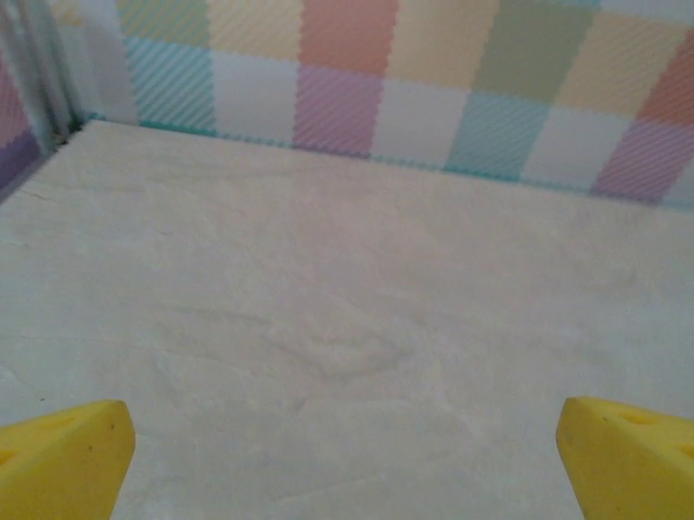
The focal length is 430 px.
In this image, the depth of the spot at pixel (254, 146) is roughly 44.4cm.
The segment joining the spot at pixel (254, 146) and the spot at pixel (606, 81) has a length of 35.6cm.
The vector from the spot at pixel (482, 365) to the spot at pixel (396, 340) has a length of 5.9cm.
